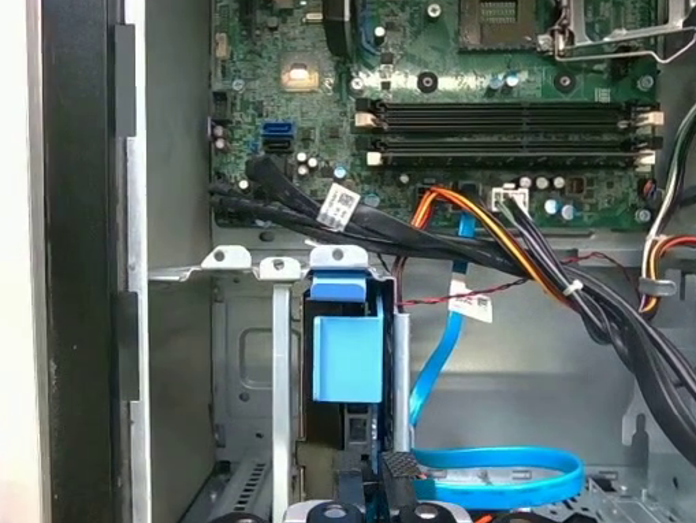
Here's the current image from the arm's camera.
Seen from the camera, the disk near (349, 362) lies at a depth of 16.5 cm.
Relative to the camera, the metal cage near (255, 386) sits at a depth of 32.2 cm.
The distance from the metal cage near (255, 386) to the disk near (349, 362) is 17.3 cm.
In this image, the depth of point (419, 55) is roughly 30.1 cm.
